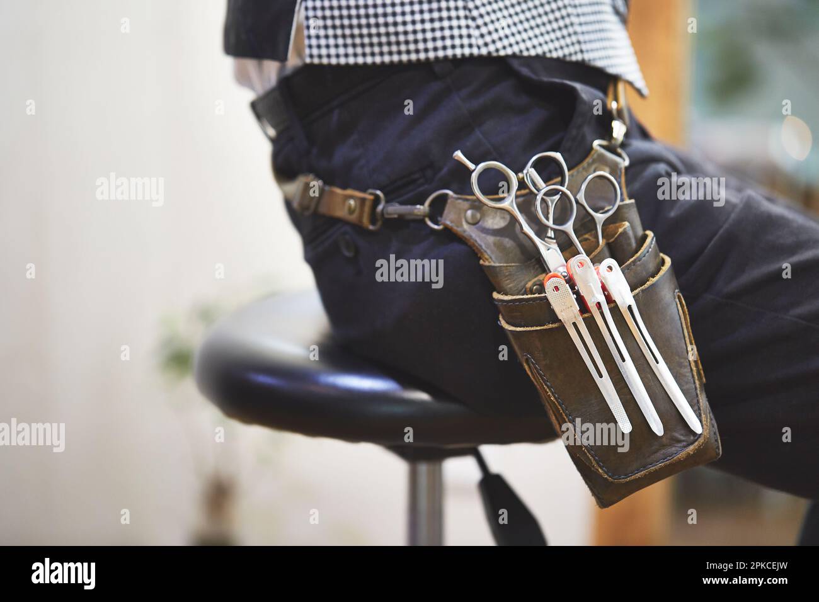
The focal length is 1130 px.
Q1. Is the black stool seat less than 120 centimeters out from the lens?
[A] Yes [B] No
A1. A

Q2. Does the gap between the lens and the leather tool pouch exceed 100 centimeters?
[A] No [B] Yes
A2. A

Q3. What depth would a depth sensor at the camera report for the spot at pixel 486,145?
[A] 77.0 centimeters [B] 140.4 centimeters [C] 42.2 centimeters
A3. A

